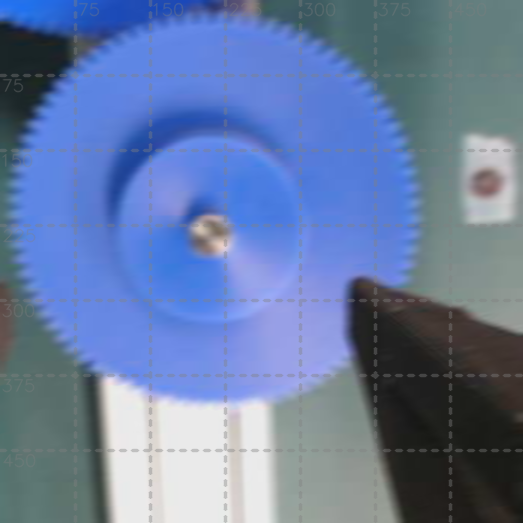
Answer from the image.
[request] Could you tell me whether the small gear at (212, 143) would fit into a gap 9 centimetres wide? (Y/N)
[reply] N.
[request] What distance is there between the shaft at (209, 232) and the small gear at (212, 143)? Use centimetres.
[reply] 2.6
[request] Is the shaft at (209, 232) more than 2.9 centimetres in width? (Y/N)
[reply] N.
